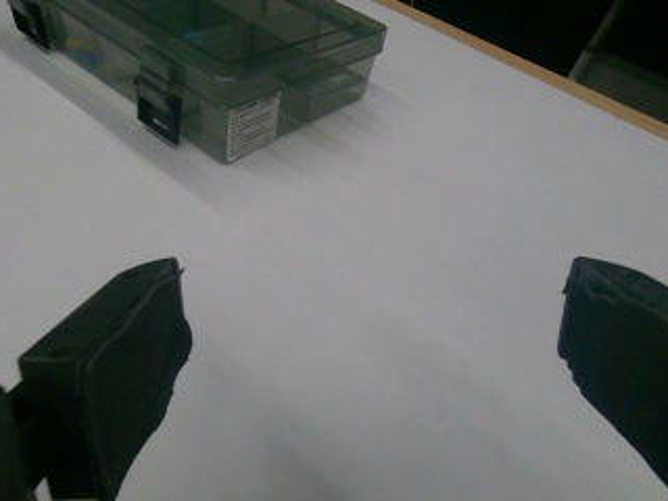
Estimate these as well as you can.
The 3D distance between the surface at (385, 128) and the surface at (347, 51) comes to 6 cm.
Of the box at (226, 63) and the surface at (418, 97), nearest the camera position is the box at (226, 63).
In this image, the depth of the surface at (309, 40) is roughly 24 cm.
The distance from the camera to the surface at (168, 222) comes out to 19 cm.
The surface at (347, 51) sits 25 cm from the camera.
